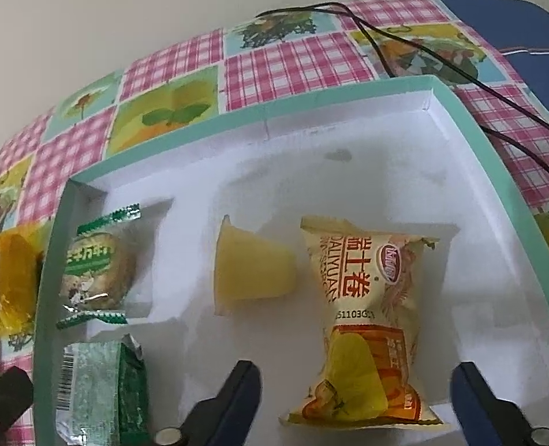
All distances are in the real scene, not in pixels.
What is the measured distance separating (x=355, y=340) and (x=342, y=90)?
0.556 ft

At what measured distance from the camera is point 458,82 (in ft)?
0.809

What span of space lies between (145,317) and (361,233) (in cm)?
13.3

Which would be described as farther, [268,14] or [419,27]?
[268,14]

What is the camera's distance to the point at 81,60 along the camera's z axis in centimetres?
38.1

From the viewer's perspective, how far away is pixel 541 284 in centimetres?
13.3

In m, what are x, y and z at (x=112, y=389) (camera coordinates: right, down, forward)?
(-0.085, 0.077, 0.150)

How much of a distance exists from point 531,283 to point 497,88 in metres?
0.181

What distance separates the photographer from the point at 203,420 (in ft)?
0.252

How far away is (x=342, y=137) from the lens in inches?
9.22

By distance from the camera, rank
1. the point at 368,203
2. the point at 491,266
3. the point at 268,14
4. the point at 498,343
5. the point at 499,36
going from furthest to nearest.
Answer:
the point at 268,14 → the point at 499,36 → the point at 368,203 → the point at 491,266 → the point at 498,343

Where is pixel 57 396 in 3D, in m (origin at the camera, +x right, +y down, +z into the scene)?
(-0.128, 0.087, 0.155)

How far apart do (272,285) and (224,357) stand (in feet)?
0.152

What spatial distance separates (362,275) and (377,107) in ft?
0.483

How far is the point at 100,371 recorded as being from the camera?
6.18 inches

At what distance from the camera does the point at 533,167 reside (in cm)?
19.0

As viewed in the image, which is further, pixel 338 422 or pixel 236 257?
pixel 236 257

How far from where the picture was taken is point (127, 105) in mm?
331

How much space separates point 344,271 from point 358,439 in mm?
77

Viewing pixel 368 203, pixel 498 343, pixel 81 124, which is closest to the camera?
pixel 498 343

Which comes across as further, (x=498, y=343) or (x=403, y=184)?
(x=403, y=184)

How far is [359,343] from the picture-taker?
0.395 feet

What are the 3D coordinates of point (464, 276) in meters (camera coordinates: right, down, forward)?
(0.097, 0.026, 0.162)
